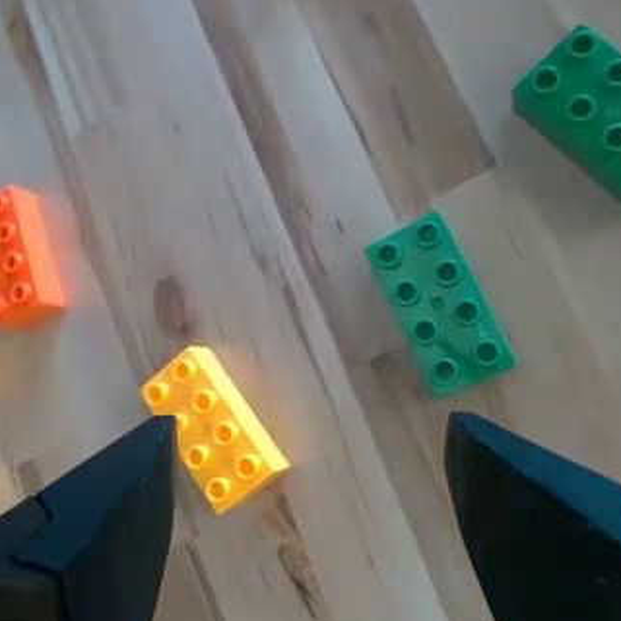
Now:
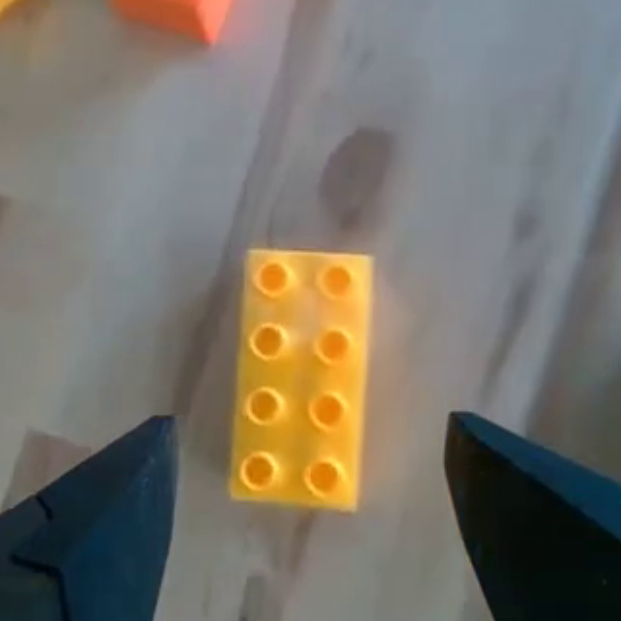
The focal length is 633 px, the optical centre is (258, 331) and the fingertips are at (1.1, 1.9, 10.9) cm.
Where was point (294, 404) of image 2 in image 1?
[208, 444]
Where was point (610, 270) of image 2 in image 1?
[315, 247]
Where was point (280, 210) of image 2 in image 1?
[150, 352]
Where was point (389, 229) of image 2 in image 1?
[205, 317]
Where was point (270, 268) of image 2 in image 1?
[152, 390]
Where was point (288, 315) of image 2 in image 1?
[173, 405]
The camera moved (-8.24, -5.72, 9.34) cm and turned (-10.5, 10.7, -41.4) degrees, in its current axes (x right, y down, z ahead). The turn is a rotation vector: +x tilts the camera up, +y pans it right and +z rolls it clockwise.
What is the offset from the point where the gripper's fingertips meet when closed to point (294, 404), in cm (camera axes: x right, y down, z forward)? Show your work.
Same point in image 1: (208, 444)
Lens distortion: small
Corrected for the turn = (208, 444) rotated by (10.5, -10.7, 41.4) degrees = (72, 233)
Parallax in x = 72 - 294 = -222 px
Pixels from centre = 72 - 258 = -186 px
Depth = (focal length * move right - pixels from centre * move ahead) / parallax = (633 * (-8.24) - (-186) * 9.34) / (-222) = (-5215.92 - (-1737.24)) / (-222) = -3478.68 / (-222) = 15.7 cm
Right of the camera = (x - centre x) * depth / focal length = (294 - 258) * 15.7 / 633 = 0.9 cm
Down from the camera = (y - centre y) * depth / focal length = (404 - 331) * 15.7 / 633 = 1.8 cm
Offset = (right, down, depth) - fingertips = (0.9, 1.8, 15.7) - (1.1, 1.9, 10.9) = (-0.2, -0.1, 4.8) cm
Would closing now pinch that exact spot? no
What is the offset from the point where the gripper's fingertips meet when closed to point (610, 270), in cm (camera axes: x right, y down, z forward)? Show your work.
Same point in image 1: (315, 247)
Lens distortion: small
Corrected for the turn = (315, 247) rotated by (10.5, -10.7, 41.4) degrees = (290, 156)
Parallax in x = 290 - 610 = -320 px
Pixels from centre = 290 - 258 = 32 px
Depth = (focal length * move right - pixels from centre * move ahead) / parallax = (633 * (-8.24) - 32 * 9.34) / (-320) = (-5215.92 - 298.88) / (-320) = -5514.8 / (-320) = 17.2 cm
Right of the camera = (x - centre x) * depth / focal length = (610 - 258) * 17.2 / 633 = 9.6 cm
Down from the camera = (y - centre y) * depth / focal length = (270 - 331) * 17.2 / 633 = -1.7 cm
Offset = (right, down, depth) - fingertips = (9.6, -1.7, 17.2) - (1.1, 1.9, 10.9) = (8.5, -3.6, 6.3) cm
Would closing now pinch that exact spot? no
